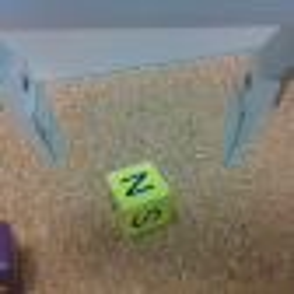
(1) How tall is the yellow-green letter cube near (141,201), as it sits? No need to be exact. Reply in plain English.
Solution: Its top is 4 cm up.
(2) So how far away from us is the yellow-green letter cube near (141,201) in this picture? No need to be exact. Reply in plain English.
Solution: Depth: 24 cm.
